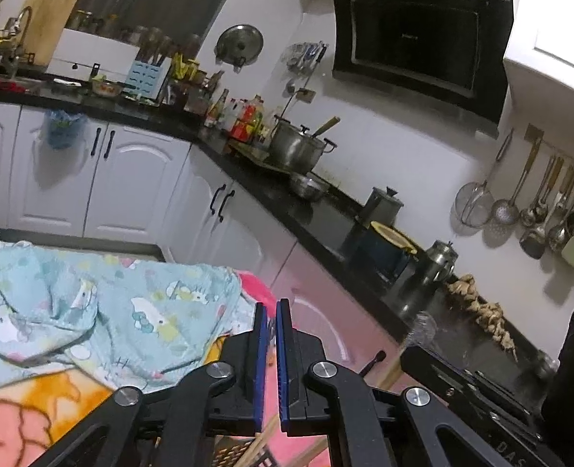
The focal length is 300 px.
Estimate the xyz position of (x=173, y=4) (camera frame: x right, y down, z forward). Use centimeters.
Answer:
(-66.3, -141.6, 131.1)

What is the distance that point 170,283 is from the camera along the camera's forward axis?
1.830ft

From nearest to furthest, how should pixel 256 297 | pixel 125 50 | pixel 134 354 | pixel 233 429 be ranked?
pixel 233 429 → pixel 134 354 → pixel 256 297 → pixel 125 50

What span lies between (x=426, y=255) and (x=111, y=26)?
1911 mm

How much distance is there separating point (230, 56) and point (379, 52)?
98.6 centimetres

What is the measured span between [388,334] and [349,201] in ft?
2.744

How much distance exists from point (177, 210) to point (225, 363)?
138.4cm

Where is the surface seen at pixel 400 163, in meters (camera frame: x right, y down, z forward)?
(0.478, -0.295, 1.163)

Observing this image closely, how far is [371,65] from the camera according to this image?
1166mm

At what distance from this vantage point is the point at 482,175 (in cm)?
90.6

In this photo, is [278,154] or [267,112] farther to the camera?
[267,112]

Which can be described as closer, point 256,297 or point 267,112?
point 256,297

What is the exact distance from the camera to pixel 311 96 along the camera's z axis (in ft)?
5.179

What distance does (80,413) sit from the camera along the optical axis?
0.246 meters

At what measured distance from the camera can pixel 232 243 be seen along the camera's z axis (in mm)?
984

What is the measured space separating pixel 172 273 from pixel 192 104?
1.334m

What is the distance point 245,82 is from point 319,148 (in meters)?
0.980

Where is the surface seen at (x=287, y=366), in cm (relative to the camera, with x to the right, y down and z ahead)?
(0.1, 3.8, 7.8)

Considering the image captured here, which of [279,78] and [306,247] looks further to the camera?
[279,78]

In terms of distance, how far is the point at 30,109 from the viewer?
0.755 meters

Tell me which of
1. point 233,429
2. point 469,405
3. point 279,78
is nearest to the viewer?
point 233,429

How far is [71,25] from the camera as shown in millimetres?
990

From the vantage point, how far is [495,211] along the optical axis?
2.757ft
